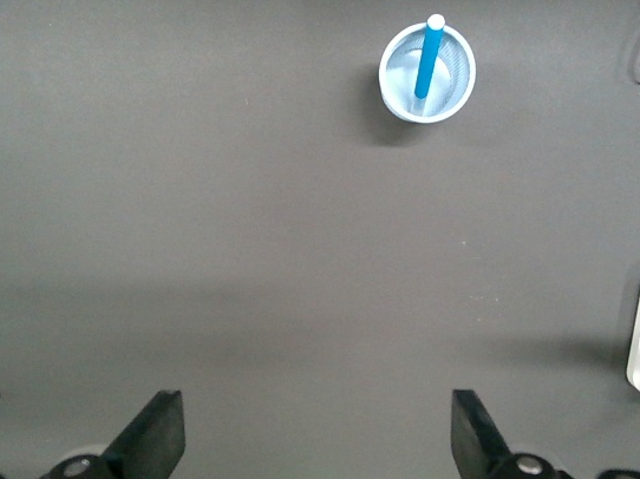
### Give the 3D distance separating the spot at pixel (126, 91) and the spot at pixel (621, 440).
0.775 m

### Camera-to-spot at pixel (465, 356) range?
0.582 m

### Find the depth of the spot at pixel (621, 440).
0.591 m

### I'd like the distance from the camera to the spot at pixel (503, 228).
0.547 m

